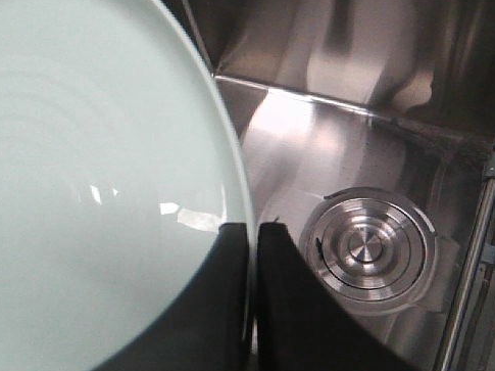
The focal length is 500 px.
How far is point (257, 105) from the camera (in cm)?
66.7
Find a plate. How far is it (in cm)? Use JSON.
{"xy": [86, 169], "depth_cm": 16.9}
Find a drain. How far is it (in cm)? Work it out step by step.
Position in the image: (367, 240)
Edges: (325, 200), (419, 294)
Size in pixels = √((419 − 325)² + (294 − 200)²) = 133 px
True size ≈ 13.3 cm
Distance = focal length × true size / size in pixels = 500 × 13.3 / 133 = 50.0 cm
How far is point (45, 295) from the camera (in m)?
0.167
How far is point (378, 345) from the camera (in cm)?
7.0
